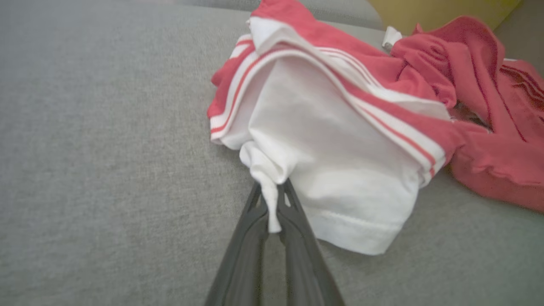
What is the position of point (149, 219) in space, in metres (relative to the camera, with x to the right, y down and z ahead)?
(-0.058, 0.027, 0.098)

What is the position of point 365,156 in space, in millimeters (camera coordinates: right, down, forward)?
(48, -3, 105)

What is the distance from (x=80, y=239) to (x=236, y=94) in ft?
0.319

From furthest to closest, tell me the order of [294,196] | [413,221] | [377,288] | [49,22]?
[49,22] > [413,221] > [377,288] > [294,196]

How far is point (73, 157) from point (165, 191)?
0.173 ft

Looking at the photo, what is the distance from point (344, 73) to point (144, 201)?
0.116 meters

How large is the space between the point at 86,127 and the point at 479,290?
258 mm

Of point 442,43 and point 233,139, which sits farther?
point 442,43

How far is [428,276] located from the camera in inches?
4.62

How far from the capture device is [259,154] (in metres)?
0.099

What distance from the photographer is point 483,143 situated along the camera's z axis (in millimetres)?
145

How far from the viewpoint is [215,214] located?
4.18 inches

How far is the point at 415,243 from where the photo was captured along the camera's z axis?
4.93 inches

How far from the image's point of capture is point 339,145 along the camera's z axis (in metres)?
0.104

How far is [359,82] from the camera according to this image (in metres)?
0.109

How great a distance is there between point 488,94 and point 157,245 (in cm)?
29.1

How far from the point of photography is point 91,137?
113mm

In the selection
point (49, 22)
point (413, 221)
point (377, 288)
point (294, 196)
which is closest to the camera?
point (294, 196)

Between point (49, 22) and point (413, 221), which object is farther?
point (49, 22)

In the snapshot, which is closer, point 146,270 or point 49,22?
point 146,270

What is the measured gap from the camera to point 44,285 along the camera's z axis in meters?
0.076

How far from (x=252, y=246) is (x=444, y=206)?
0.153m

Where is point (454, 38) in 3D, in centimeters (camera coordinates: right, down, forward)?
(19.0, -12.9, 20.5)
